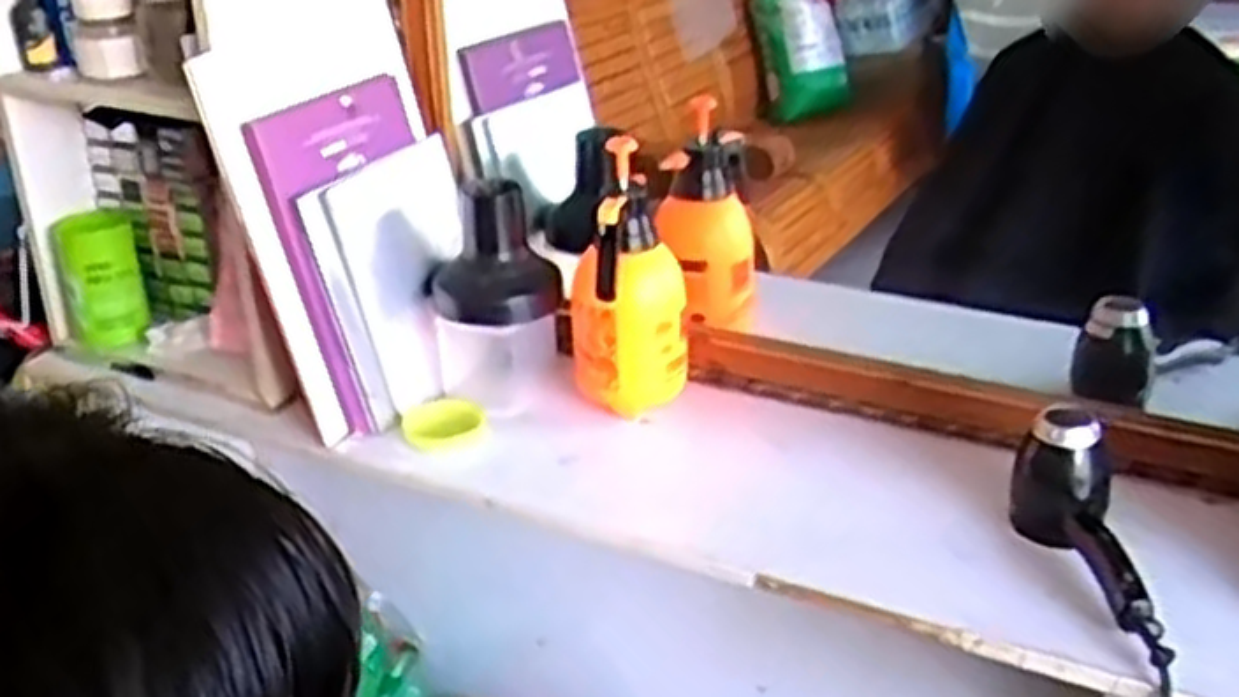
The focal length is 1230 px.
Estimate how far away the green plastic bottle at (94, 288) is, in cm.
160.4
